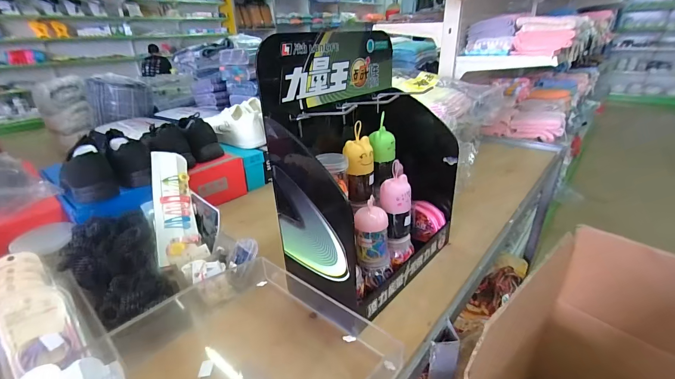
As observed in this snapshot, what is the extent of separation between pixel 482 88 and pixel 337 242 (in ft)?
3.008

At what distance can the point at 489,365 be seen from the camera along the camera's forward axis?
73.6 centimetres

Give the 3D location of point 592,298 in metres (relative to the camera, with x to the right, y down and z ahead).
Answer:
(0.437, 0.186, 0.539)

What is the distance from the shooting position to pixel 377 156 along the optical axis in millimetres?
569

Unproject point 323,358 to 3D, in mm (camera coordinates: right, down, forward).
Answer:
(-20, 235, 438)

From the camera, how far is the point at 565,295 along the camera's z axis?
0.582 metres

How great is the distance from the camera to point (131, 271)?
20.46 inches

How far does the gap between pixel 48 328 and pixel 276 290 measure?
30.3cm

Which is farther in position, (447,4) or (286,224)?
(447,4)

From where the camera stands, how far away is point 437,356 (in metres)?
0.428

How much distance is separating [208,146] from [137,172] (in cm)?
22.3

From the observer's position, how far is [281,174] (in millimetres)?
435

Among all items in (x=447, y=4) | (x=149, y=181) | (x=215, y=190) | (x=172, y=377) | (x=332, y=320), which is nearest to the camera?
(x=172, y=377)

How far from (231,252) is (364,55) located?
16.66 inches

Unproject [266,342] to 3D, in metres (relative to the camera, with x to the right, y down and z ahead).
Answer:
(-0.106, 0.227, 0.467)

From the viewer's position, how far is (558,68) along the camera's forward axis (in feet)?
7.663

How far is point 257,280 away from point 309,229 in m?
0.202

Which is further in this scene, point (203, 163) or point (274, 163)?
point (203, 163)

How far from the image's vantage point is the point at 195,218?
67.9 centimetres

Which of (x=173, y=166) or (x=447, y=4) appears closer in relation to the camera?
(x=173, y=166)

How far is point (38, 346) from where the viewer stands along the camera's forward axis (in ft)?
1.269

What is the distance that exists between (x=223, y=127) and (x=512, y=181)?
87.6cm

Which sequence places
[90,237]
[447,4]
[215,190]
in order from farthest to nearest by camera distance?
1. [447,4]
2. [215,190]
3. [90,237]
